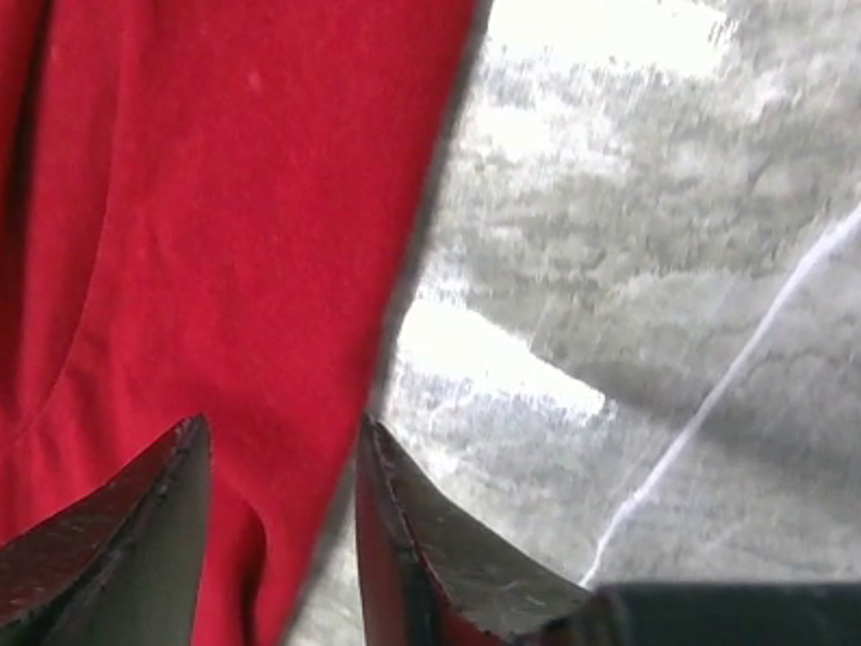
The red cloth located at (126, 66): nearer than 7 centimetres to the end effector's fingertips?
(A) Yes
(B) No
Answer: B
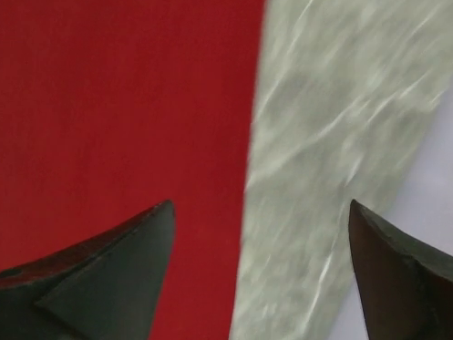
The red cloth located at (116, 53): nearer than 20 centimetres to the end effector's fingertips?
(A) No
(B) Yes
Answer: B
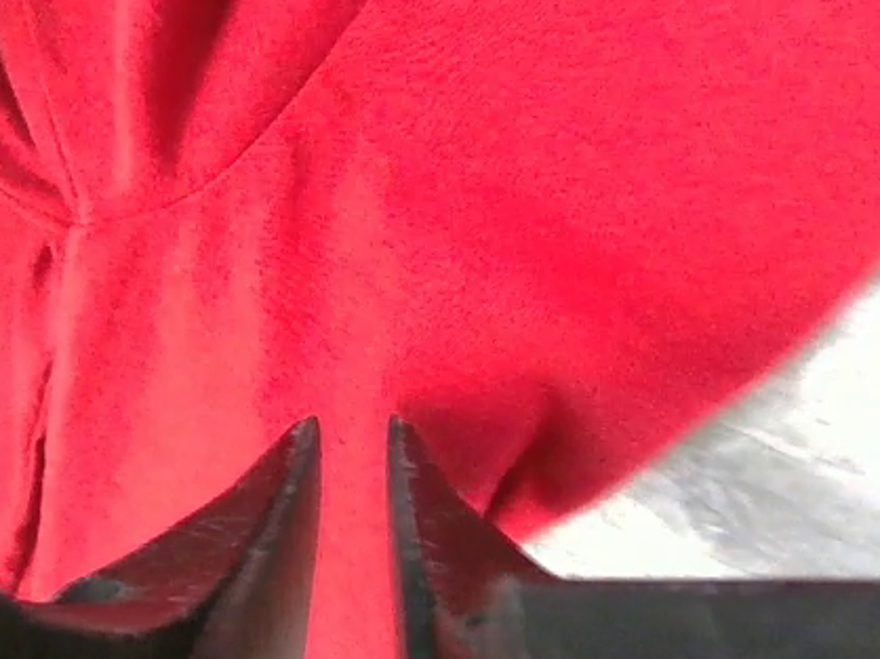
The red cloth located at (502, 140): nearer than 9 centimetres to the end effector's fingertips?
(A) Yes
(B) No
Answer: A
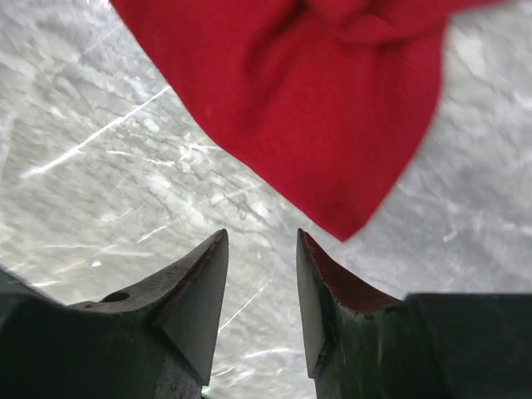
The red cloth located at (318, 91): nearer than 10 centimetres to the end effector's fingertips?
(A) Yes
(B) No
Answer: A
